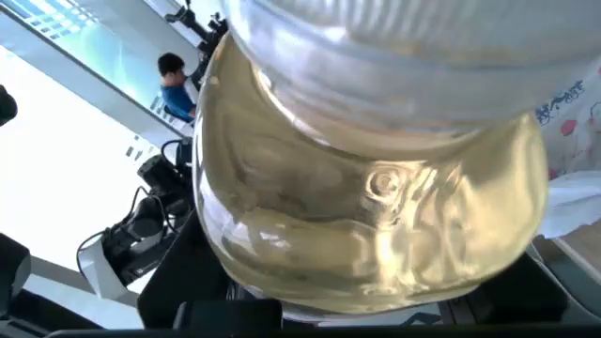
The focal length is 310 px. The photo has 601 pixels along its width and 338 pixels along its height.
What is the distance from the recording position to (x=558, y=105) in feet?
1.566

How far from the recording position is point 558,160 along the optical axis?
1.581ft

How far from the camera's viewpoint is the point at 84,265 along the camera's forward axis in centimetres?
68.8

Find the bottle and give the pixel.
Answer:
(377, 188)

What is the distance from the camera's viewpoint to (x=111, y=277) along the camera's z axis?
27.76 inches

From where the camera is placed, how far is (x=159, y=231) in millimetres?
693

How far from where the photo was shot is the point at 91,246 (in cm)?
69.6

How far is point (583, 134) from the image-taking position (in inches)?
18.67

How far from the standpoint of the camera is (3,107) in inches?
9.86
